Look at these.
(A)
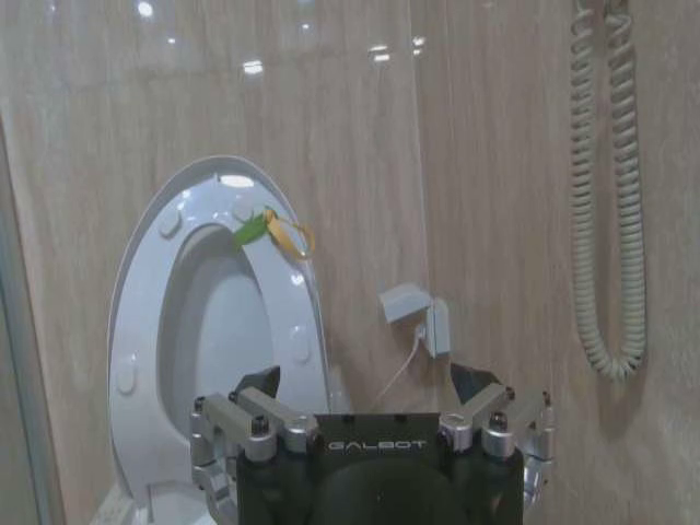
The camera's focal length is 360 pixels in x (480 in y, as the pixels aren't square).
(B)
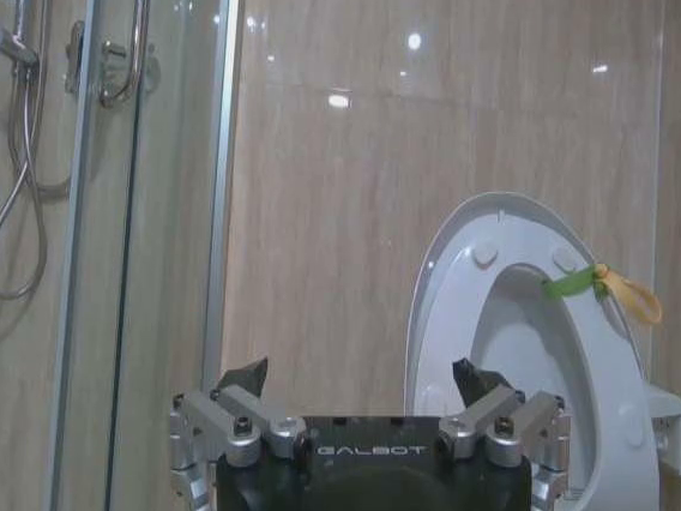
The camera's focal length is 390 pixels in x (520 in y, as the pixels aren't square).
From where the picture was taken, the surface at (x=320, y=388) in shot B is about 941 mm away.
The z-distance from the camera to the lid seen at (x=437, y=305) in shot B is 621 mm.
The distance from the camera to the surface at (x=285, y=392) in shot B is 940 mm.
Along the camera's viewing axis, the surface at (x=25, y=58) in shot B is 889 mm out.
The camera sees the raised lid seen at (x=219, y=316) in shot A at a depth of 699 mm.
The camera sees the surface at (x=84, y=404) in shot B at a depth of 535 mm.
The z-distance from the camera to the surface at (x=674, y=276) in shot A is 288 mm.
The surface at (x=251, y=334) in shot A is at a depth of 694 mm.
